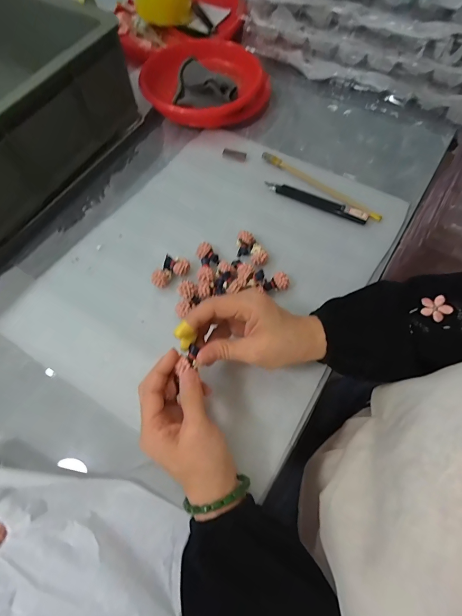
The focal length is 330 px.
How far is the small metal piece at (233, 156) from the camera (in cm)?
45.8
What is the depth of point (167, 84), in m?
0.46
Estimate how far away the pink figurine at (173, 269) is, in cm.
37.6
